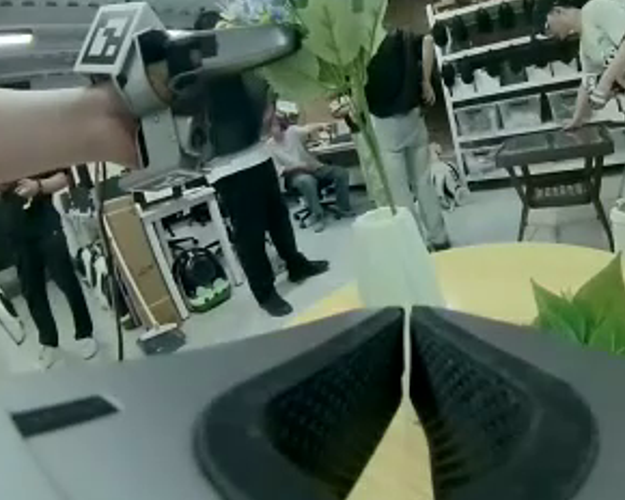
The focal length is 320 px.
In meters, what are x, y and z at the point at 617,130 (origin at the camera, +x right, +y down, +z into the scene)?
(2.637, -0.908, 1.900)

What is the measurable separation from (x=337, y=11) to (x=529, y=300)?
1.385ft

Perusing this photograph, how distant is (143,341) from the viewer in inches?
78.91

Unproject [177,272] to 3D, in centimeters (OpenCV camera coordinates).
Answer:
(-92.9, 17.8, 237.2)

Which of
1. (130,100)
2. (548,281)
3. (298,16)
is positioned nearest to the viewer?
(298,16)

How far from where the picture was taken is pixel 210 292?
93.32 inches

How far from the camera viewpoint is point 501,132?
2.559 metres

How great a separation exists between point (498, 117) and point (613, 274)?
300.2cm

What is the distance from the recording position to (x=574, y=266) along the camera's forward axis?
402 millimetres

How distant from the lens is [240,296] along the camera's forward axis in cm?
248.3

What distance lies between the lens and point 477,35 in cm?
231.3

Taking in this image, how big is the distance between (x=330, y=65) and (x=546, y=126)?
303.3 centimetres

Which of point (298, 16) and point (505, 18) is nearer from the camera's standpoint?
point (298, 16)

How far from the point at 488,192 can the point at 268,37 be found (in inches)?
122.93

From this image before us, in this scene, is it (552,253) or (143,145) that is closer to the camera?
(143,145)

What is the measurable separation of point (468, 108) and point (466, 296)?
289.2cm

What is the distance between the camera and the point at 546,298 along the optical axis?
258 millimetres

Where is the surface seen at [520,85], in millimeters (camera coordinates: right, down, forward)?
(1843, -1440, 2263)

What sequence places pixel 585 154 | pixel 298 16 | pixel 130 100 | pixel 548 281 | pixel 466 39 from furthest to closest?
pixel 466 39 > pixel 585 154 > pixel 548 281 > pixel 130 100 > pixel 298 16

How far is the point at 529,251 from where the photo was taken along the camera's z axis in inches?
19.35

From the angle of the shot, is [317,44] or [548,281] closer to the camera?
[317,44]

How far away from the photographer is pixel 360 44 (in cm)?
20.2

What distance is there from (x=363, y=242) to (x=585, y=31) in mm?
1712
